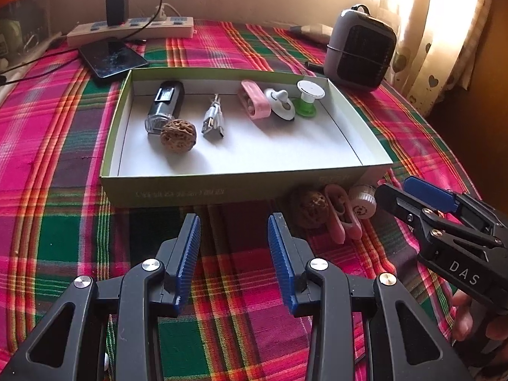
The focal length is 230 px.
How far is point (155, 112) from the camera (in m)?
0.198
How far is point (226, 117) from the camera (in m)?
0.239
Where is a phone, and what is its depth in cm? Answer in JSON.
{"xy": [110, 59], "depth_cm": 28.3}
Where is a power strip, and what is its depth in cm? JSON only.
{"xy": [173, 26], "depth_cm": 36.8}
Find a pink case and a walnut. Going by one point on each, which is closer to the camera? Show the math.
Pink case: at (251, 96), depth ≈ 23.4 cm
Walnut: at (177, 136), depth ≈ 18.1 cm
Depths: 18.1 < 23.4
Answer: walnut
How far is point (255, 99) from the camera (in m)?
0.232
